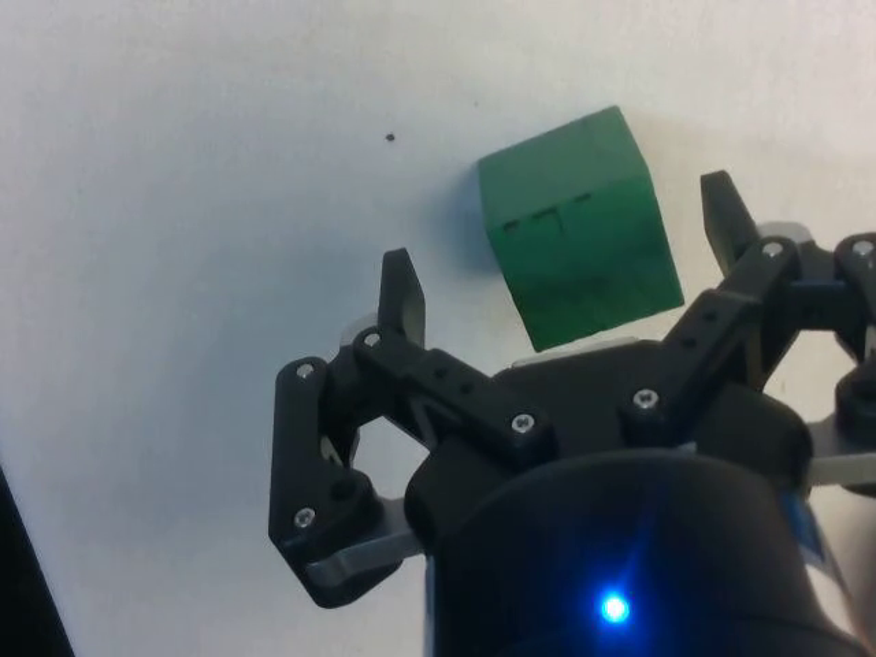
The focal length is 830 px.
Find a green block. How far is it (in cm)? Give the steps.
Pixel: (582, 245)
Opposite edges: (496, 255), (657, 202)
Apparent size = √((657 − 496)² + (255 − 202)²) = 169 px
Real size ≈ 4.6 cm
Depth = focal length × real size ÷ apparent size = 830 × 4.6 ÷ 169 = 22.6 cm
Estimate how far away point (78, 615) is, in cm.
42.1
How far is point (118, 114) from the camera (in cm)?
27.2
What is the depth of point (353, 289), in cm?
31.1
